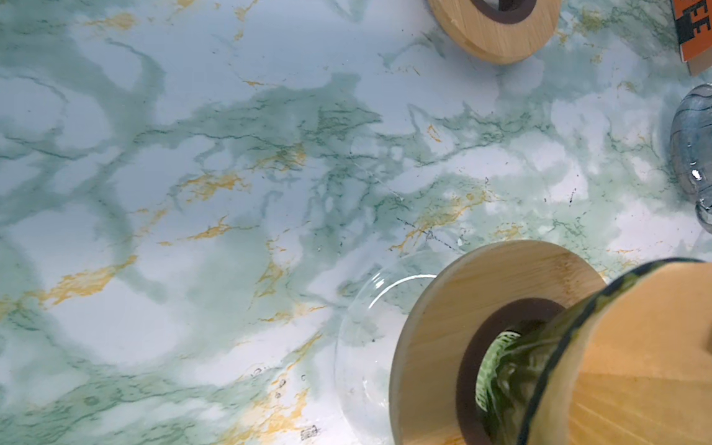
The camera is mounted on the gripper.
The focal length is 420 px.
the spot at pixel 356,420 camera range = 9.8 in
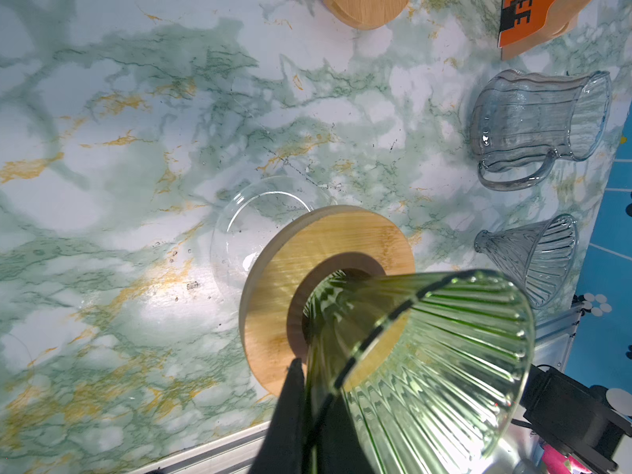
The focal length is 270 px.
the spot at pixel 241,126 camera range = 8.0 in
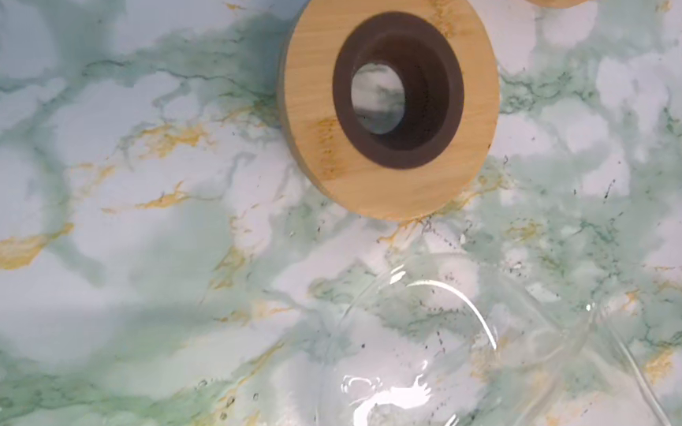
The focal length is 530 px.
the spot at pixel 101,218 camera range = 8.1 in
